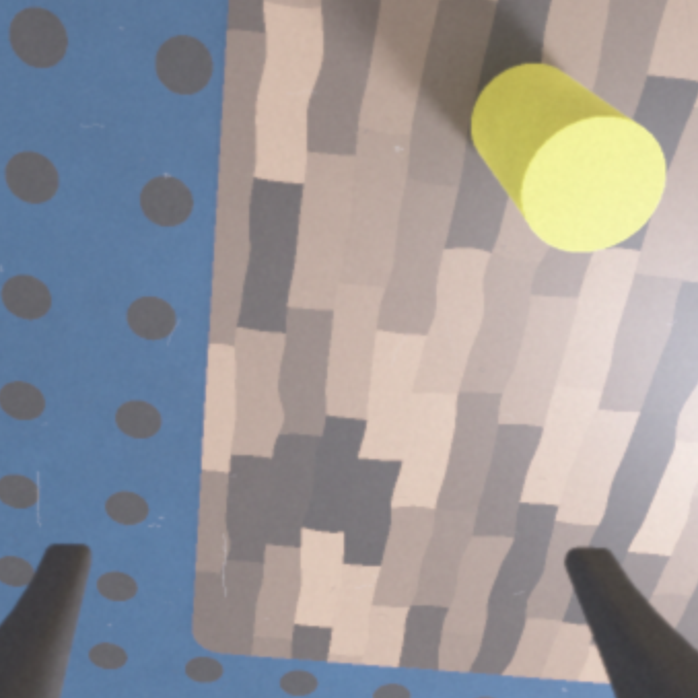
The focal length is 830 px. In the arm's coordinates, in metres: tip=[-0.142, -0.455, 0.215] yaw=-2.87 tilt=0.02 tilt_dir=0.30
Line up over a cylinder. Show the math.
Cylinder: pixel (567, 157)
Going straight down, the gripper lands at: (306, 198)
Error right in the picture ≈ 0.058 m
Error up in the picture ≈ 0.034 m
Picture right, in the arm's axes = (cos(yaw), sin(yaw)) = (cos(-2.87), sin(-2.87)) = (-0.963, -0.268)
Picture up, in the arm's axes = (-sin(yaw), cos(yaw)) = (0.268, -0.963)
Move = error right × picture right + error up × picture up = 0.058 × (-0.963, -0.268) + 0.034 × (0.268, -0.963) = (-0.047, -0.048) m
New position = tip + move = (-0.142, -0.455) + (-0.047, -0.048) = (-0.189, -0.503) m
Distance to move = √((-0.047)² + (-0.048)²) = 0.067 m
Lined up before moving (within 0.02 m)? 0.067 ≥ 0.02, so no
